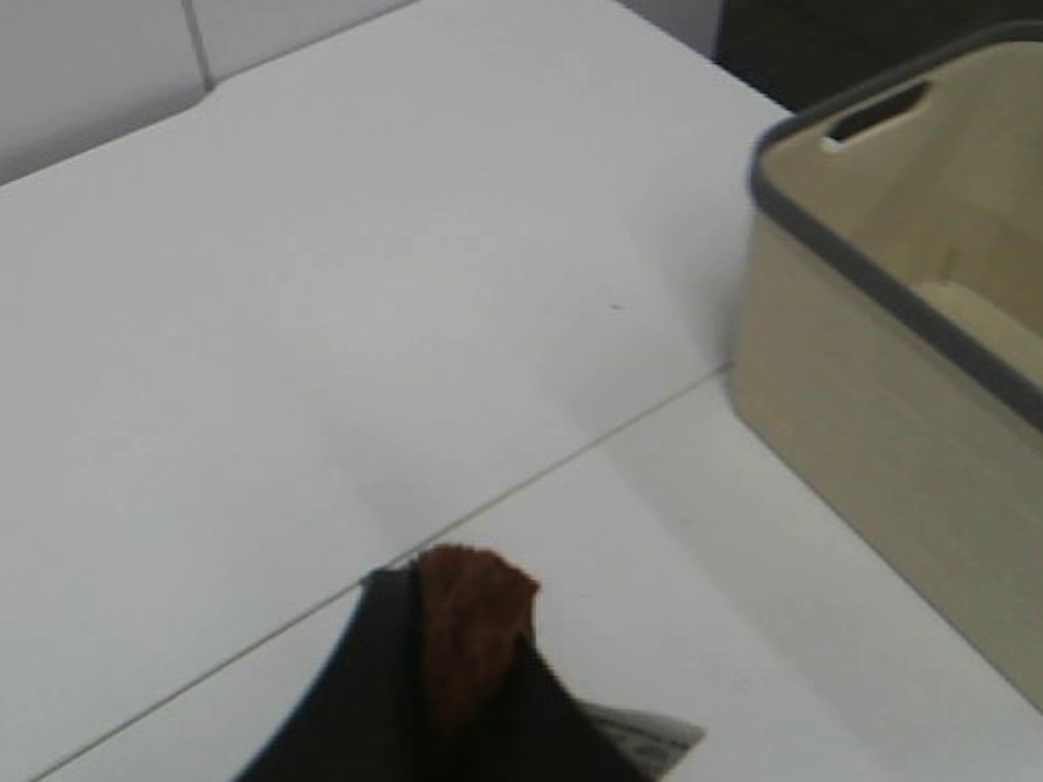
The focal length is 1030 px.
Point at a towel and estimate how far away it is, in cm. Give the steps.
Position in the image: (472, 649)
Opposite edges: (421, 644), (533, 635)
Size in pixels = √((533 − 421)² + (644 − 635)²) = 112 px
Actual size ≈ 1.1 cm
Depth = focal length × actual size ÷ size in pixels = 1030 × 1.1 ÷ 112 = 10.1 cm
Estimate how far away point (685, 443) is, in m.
0.72
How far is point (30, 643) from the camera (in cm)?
67.0
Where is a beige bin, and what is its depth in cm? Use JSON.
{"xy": [931, 399], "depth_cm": 53.8}
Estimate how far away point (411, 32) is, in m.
1.10
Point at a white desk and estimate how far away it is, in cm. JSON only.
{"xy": [182, 357], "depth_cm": 82.2}
